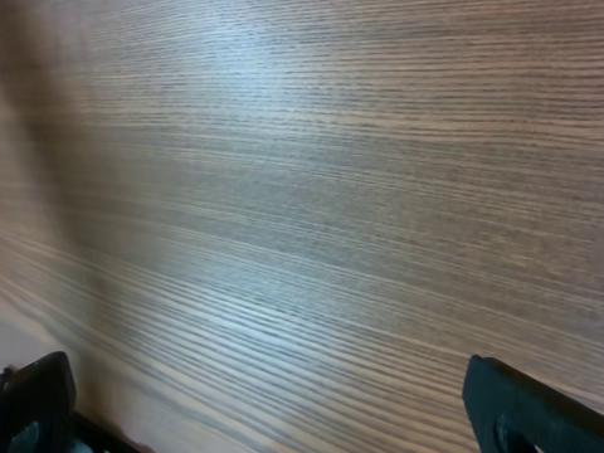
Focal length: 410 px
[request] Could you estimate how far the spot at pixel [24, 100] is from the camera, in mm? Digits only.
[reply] 390
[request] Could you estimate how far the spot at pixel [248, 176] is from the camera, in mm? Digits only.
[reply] 282
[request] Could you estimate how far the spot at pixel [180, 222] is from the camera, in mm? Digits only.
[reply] 323
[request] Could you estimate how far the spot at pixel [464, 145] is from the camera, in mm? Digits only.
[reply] 213
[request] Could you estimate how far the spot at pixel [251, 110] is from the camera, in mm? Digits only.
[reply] 268
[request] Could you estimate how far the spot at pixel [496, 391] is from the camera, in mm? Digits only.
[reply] 86
